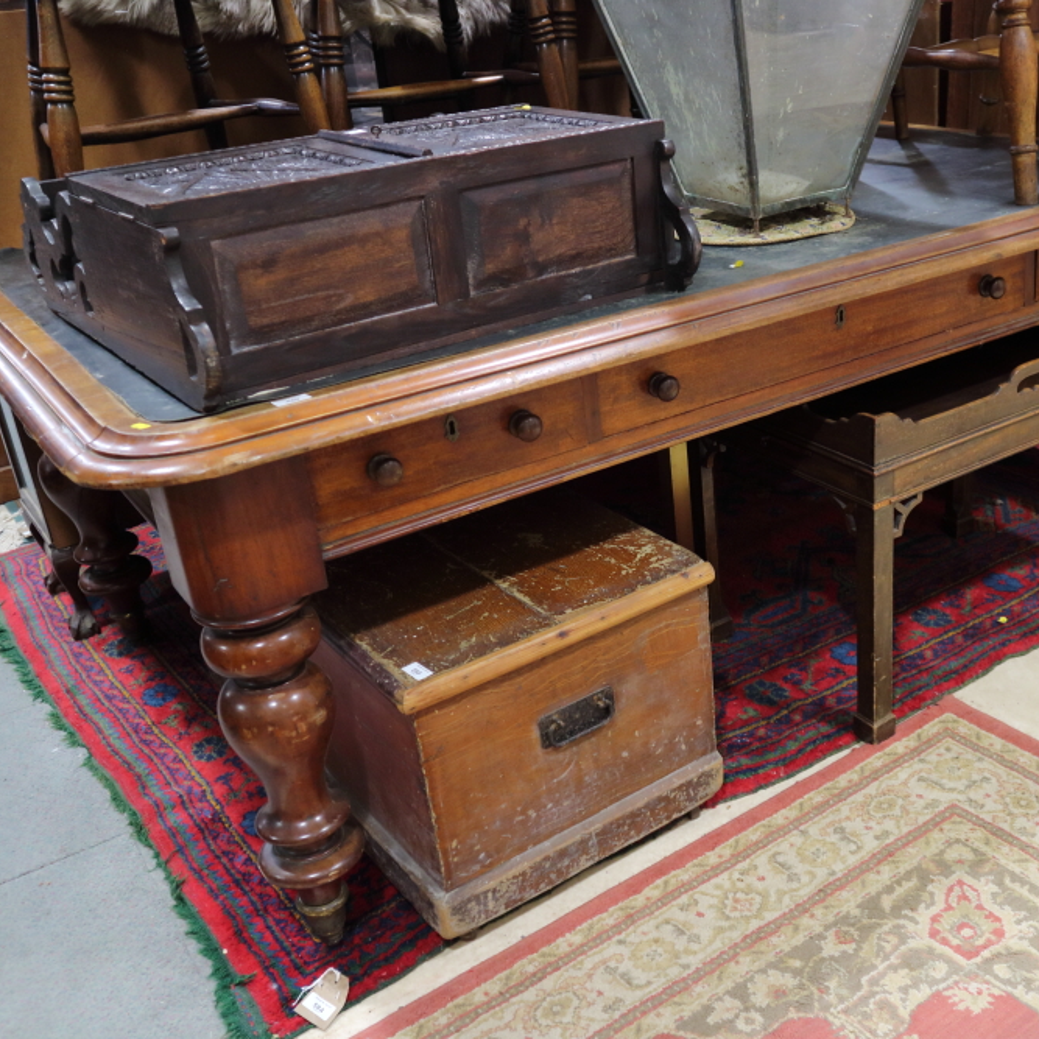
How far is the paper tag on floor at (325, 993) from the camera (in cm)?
157.3
